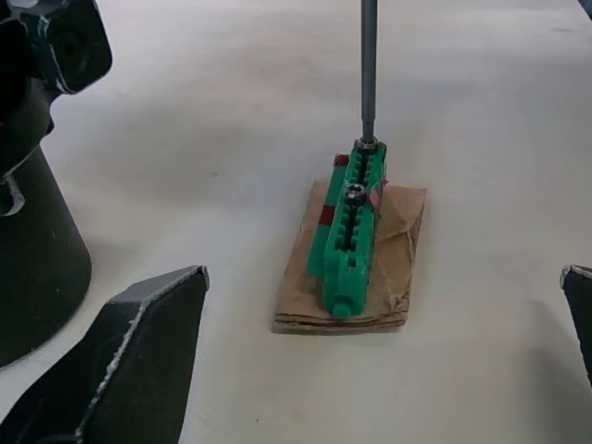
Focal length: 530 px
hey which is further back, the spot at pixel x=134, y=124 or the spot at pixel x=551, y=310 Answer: the spot at pixel x=134, y=124
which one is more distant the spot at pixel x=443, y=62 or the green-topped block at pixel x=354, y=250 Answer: the spot at pixel x=443, y=62
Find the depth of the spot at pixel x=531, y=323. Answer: approximately 10.6cm
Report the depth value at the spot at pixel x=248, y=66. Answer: approximately 20.4cm
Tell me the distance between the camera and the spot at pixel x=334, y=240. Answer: approximately 10.7cm
